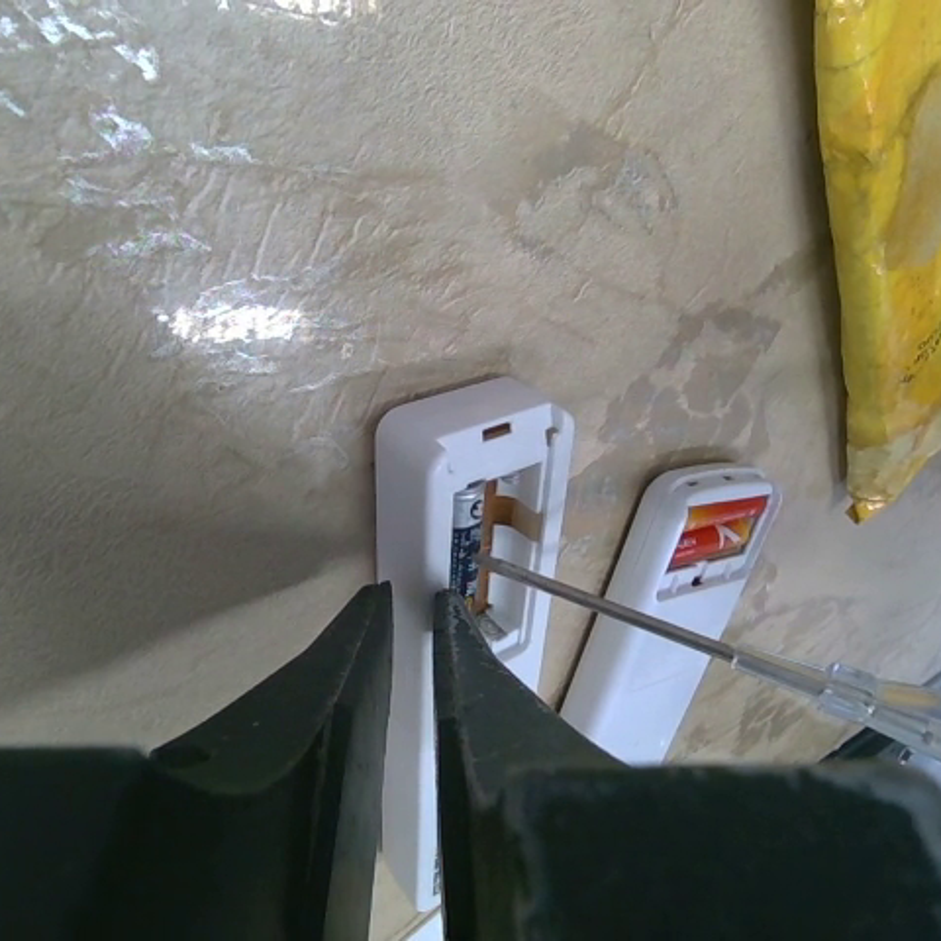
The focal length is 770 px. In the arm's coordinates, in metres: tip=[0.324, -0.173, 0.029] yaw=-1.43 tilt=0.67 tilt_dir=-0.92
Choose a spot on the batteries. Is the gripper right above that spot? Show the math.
Batteries: at (467, 534)
Going straight down, the gripper lands at: (406, 597)
Error right in the image ≈ 0.013 m
Error up in the image ≈ 0.011 m
Image right, in the arm's axes = (cos(yaw), sin(yaw)) = (cos(-1.43), sin(-1.43)) = (0.140, -0.990)
Image up, in the arm's axes = (-sin(yaw), cos(yaw)) = (0.990, 0.140)
Move = error right * image right + error up * image up = 0.013 * (0.140, -0.990) + 0.011 * (0.990, 0.140) = (0.013, -0.011) m
Goal = tip + move = (0.324, -0.173) + (0.013, -0.011) = (0.337, -0.184) m
Distance to move = sqrt(0.013^2 + (-0.011)^2) = 0.017 m
Lined up (within 0.02 m)? 0.017 < 0.02, so yes
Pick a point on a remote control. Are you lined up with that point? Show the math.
Remote control: at (475, 436)
Going straight down, the gripper lands at: (406, 597)
Error right in the image ≈ 0.014 m
Error up in the image ≈ 0.032 m
Image right, in the arm's axes = (cos(yaw), sin(yaw)) = (cos(-1.43), sin(-1.43)) = (0.140, -0.990)
Image up, in the arm's axes = (-sin(yaw), cos(yaw)) = (0.990, 0.140)
Move = error right * image right + error up * image up = 0.014 * (0.140, -0.990) + 0.032 * (0.990, 0.140) = (0.034, -0.009) m
Goal = tip + move = (0.324, -0.173) + (0.034, -0.009) = (0.358, -0.182) m
Distance to move = sqrt(0.034^2 + (-0.009)^2) = 0.035 m
Lined up (within 0.02 m)? 0.035 >= 0.02, so no
